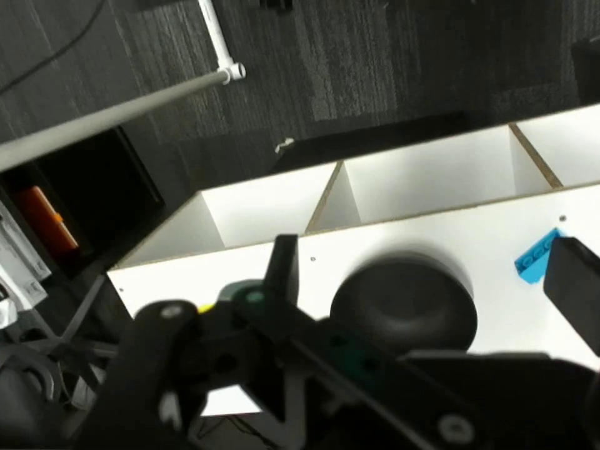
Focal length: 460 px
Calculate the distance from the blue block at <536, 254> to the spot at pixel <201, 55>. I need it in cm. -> 114.8 centimeters or so.
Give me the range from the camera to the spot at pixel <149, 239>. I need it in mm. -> Its depth is about 775 millimeters.
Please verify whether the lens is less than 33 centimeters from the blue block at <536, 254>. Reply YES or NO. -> NO
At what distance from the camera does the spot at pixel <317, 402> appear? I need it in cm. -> Its depth is about 10.0 centimeters.
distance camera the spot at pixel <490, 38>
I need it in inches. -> Around 45.0 inches.
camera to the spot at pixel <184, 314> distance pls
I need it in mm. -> Around 107 millimeters.
